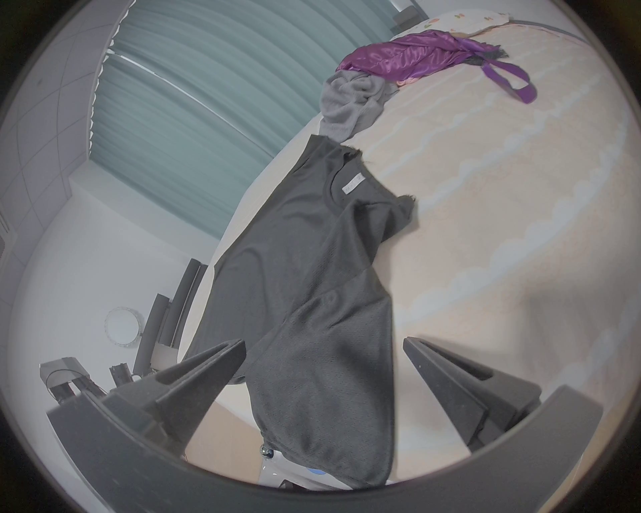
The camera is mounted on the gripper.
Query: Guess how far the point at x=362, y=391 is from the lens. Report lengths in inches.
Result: I'd estimate 3.5 inches.
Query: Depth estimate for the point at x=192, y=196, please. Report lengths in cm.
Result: Maybe 185.2 centimetres.
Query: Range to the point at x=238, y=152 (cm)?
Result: Roughly 146.9 centimetres from the viewpoint.
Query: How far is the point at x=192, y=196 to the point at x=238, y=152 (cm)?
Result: It's about 96.4 centimetres.
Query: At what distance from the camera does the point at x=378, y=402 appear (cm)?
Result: Close to 8.0 centimetres.
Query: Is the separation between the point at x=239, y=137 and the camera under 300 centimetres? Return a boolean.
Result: True
